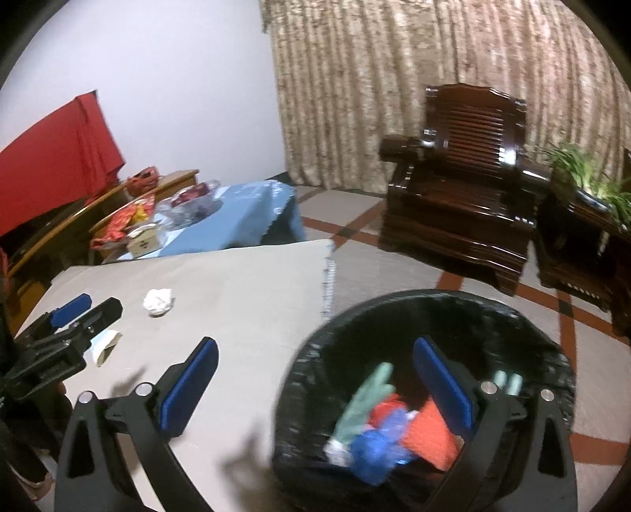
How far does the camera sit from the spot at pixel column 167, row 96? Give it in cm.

128.0

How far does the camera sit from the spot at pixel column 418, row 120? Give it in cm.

145.9

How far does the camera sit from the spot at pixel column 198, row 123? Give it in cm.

160.5

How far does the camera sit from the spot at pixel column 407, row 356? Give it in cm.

31.7

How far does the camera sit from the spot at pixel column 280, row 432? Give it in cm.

17.9

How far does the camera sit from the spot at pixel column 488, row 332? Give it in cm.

27.0

